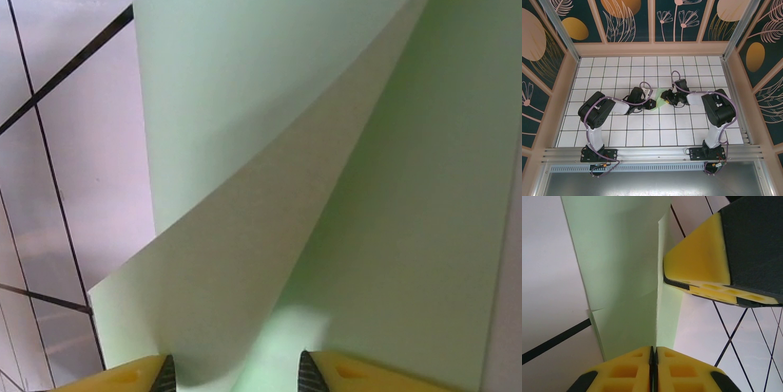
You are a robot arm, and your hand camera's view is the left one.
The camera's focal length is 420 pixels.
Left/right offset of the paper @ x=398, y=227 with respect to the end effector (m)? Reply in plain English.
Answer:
To be in line with the paper @ x=398, y=227, the fingertips should slide 0.028 m right.
